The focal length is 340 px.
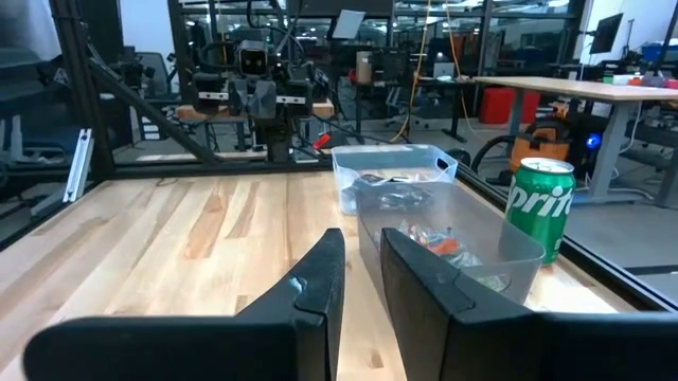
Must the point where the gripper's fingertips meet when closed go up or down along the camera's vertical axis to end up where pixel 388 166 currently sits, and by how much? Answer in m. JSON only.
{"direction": "up", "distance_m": 0.064}

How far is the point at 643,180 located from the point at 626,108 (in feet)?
2.763

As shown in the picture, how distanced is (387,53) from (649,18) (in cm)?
279.0

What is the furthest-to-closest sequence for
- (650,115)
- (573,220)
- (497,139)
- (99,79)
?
(497,139) → (650,115) → (573,220) → (99,79)

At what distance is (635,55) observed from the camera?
131.14 inches

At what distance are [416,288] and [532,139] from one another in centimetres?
319.4

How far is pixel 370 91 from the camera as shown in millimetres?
3971

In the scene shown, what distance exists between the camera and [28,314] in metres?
0.341

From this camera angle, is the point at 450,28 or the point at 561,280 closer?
the point at 561,280

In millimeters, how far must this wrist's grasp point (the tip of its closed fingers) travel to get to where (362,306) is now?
263

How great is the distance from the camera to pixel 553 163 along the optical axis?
0.394 m

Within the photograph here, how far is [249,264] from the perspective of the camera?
1.392ft

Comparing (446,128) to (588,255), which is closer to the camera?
(588,255)

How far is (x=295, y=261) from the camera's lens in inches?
16.77

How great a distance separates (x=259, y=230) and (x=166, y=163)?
39.4 cm

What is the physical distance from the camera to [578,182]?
2.791 m

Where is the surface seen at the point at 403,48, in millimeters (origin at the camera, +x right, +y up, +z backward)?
(746, 1588, -3912)

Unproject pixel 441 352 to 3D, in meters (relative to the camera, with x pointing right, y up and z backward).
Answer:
(0.020, -0.031, -0.065)

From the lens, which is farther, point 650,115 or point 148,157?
point 650,115

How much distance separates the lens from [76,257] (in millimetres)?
436

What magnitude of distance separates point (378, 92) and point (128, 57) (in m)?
2.542

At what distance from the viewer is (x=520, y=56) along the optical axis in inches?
170.11

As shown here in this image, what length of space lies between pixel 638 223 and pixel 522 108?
1.532m

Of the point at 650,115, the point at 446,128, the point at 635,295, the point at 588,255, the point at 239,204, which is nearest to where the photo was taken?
the point at 635,295

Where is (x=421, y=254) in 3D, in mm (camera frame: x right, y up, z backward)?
(21, -16, -86)

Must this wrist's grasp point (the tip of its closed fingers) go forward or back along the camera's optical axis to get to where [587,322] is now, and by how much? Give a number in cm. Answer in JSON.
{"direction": "back", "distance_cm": 7.4}

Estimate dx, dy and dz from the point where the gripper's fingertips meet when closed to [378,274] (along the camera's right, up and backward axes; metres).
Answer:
(0.032, -0.071, -0.249)
